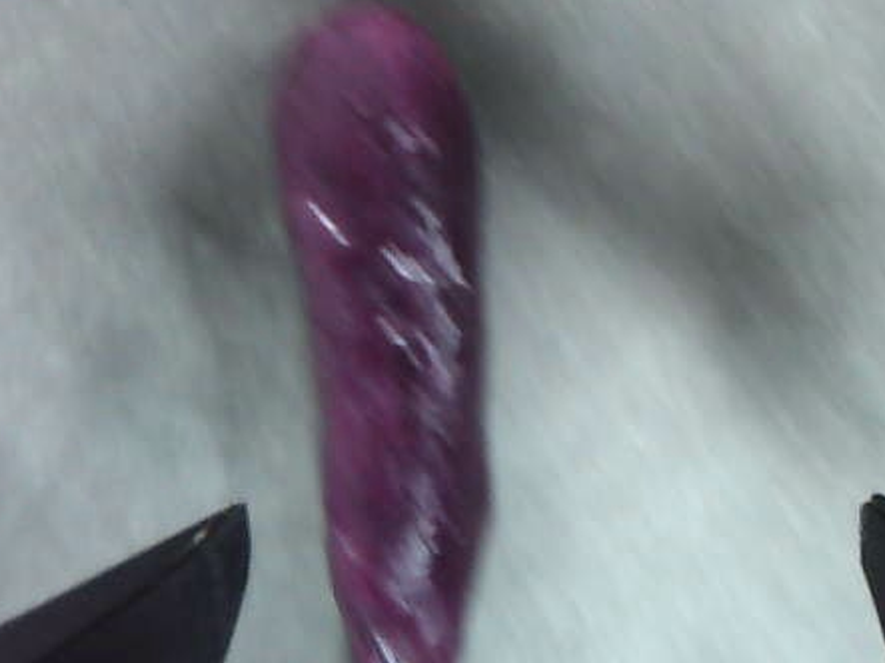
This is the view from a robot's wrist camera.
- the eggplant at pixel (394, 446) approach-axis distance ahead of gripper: 4.5 centimeters
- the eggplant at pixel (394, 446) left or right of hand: Left
